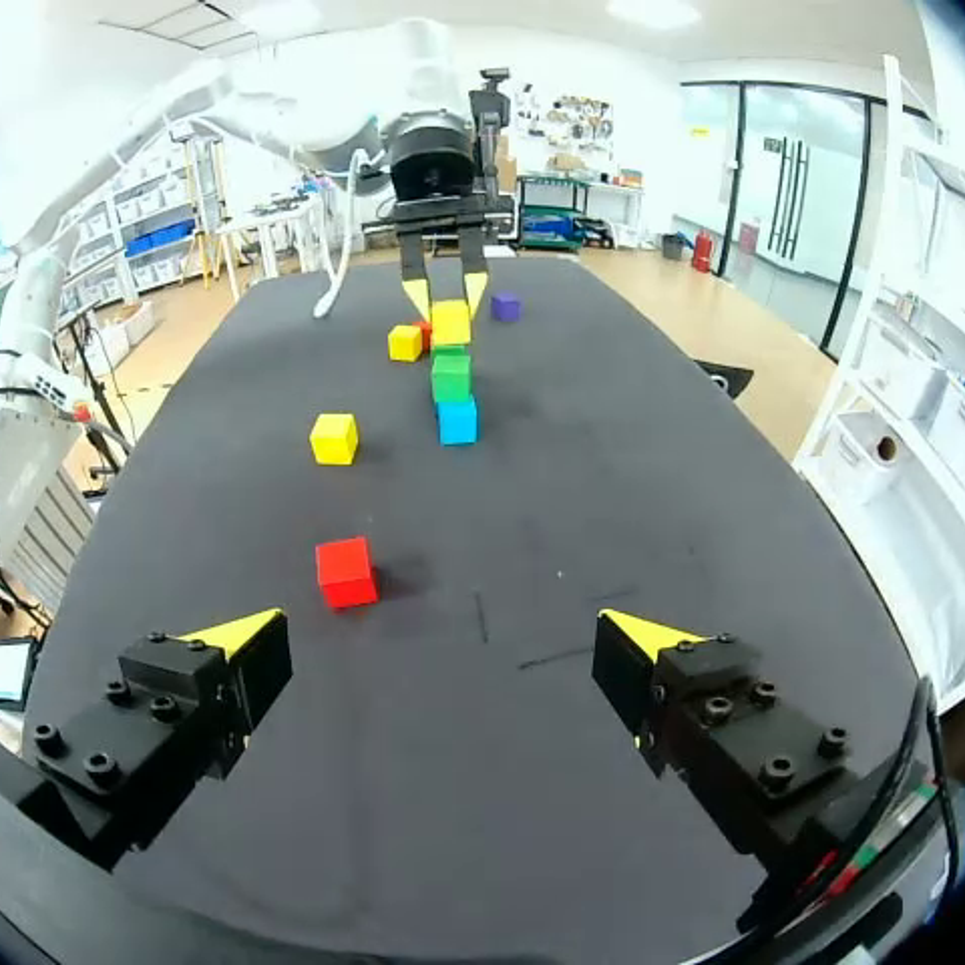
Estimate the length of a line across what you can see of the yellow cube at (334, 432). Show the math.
Physical size ≈ 4.3 cm
Opposite edges: (334, 413), (334, 465)
Size in pixels = 465 - 413 = 52 px
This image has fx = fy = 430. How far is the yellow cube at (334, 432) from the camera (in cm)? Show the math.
Distance = focal length × physical size / size in pixels = 430 × 4.3 / 52 = 35.6 cm
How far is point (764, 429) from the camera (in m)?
1.704
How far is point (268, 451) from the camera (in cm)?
35.8
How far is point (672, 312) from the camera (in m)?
2.711
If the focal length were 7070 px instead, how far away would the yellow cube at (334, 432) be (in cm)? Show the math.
Distance = focal length × physical size / size in pixels = 7070 × 4.3 / 52 = 584.6 cm
